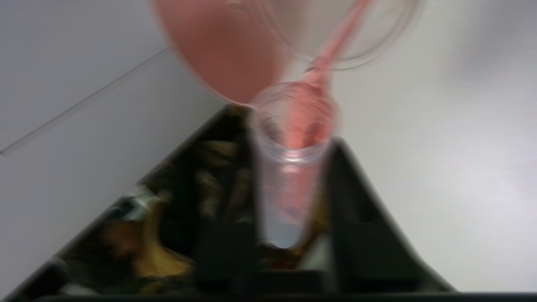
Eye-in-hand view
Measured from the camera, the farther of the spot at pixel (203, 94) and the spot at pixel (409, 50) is the spot at pixel (203, 94).
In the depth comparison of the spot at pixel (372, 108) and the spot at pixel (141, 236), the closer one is the spot at pixel (372, 108).
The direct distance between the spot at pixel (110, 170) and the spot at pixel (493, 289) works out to 0.629 meters.
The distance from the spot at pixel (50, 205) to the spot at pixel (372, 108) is 0.511 meters.
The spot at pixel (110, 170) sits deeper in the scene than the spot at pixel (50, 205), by 0.086 meters.
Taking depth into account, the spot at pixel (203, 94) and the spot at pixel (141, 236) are 0.660 meters apart.
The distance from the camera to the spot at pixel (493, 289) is 0.327 meters.
